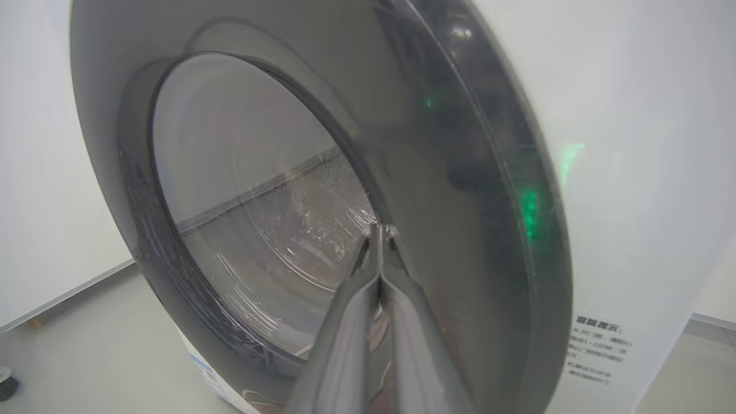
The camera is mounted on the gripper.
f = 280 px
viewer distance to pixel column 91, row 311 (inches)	32.1
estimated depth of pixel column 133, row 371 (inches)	24.7
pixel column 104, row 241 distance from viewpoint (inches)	32.8
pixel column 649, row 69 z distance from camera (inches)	3.8
